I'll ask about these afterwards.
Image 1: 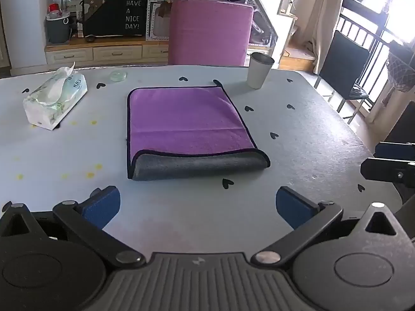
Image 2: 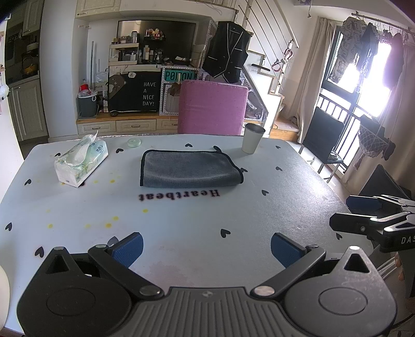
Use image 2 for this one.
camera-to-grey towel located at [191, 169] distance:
59.8 centimeters
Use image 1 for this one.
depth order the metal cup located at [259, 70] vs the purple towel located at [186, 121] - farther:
The metal cup
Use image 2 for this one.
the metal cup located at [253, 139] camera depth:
70.7 centimeters
